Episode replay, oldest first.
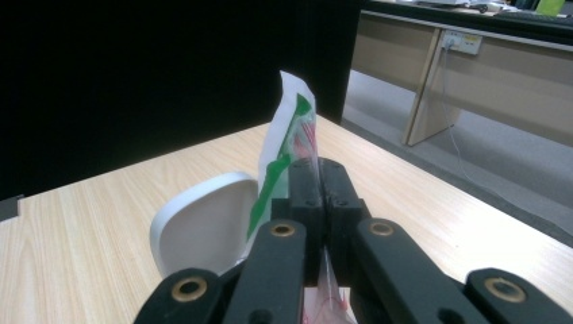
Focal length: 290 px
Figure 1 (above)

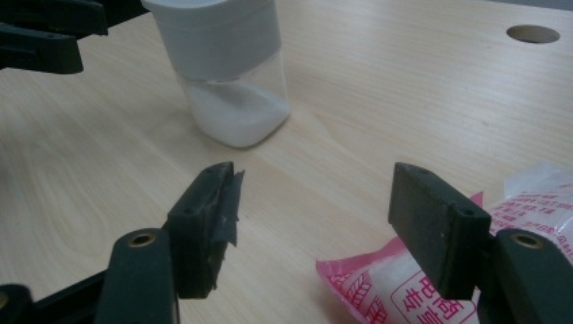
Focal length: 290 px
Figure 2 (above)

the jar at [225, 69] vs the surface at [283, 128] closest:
the jar at [225, 69]
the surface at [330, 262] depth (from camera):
6 in
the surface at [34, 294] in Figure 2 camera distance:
7 in
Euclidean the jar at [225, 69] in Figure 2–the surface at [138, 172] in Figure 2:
5 in
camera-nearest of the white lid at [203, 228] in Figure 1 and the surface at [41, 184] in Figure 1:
the white lid at [203, 228] in Figure 1
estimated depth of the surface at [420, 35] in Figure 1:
59 in
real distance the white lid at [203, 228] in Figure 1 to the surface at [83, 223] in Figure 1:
11 in
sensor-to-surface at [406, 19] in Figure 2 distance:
15 in
